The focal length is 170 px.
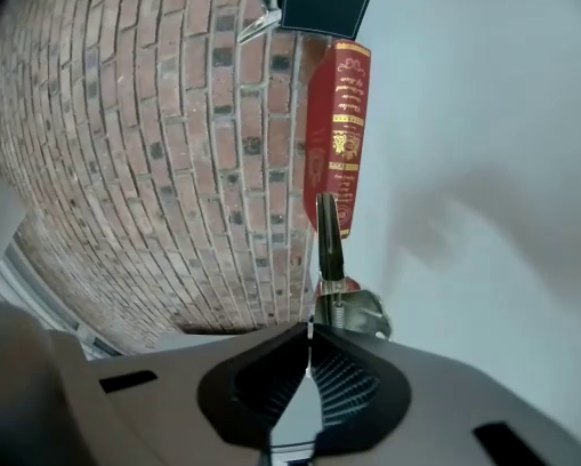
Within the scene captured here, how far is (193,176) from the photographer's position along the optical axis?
389 millimetres

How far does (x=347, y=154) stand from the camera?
20.0cm

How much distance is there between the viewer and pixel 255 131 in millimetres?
348

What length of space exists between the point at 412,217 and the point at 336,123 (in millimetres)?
144

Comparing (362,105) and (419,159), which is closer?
(419,159)

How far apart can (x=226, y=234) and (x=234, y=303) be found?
36.1 cm

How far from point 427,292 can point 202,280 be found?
66.9 centimetres

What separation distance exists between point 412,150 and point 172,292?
850 mm

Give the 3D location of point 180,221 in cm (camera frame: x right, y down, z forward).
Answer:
(-31.0, -3.6, 45.4)

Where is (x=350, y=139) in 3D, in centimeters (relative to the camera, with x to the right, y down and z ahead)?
(7.3, -11.7, 19.3)

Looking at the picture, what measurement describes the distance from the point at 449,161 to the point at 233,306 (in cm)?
81.6

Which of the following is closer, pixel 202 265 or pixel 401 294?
pixel 401 294

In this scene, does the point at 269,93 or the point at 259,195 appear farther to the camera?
the point at 259,195

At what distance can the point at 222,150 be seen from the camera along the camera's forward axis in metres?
0.36

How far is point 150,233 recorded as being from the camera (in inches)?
18.32

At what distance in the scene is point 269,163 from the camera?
1.286 ft

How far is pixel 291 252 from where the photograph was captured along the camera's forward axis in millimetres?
557

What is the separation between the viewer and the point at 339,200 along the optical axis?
226mm

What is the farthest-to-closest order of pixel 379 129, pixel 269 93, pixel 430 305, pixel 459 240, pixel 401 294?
pixel 269 93 > pixel 379 129 > pixel 401 294 > pixel 430 305 > pixel 459 240

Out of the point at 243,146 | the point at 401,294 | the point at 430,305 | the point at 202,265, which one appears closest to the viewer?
the point at 430,305

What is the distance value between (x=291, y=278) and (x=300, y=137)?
46.6 centimetres

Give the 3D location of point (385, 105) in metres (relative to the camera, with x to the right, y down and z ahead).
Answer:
(0.099, -0.140, 0.148)

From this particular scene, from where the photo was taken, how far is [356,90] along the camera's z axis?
0.550 ft
